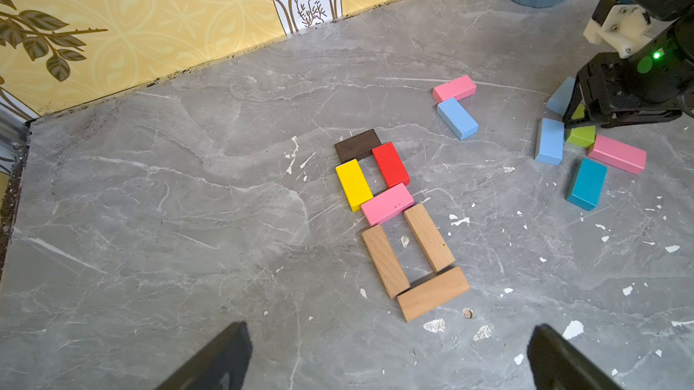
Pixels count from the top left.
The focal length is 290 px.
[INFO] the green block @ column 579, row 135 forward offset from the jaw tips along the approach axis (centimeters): 30
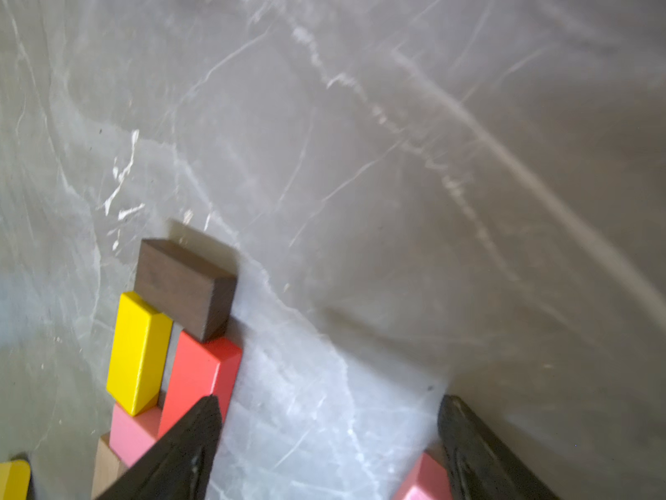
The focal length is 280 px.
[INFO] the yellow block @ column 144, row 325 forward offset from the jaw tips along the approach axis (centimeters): 6
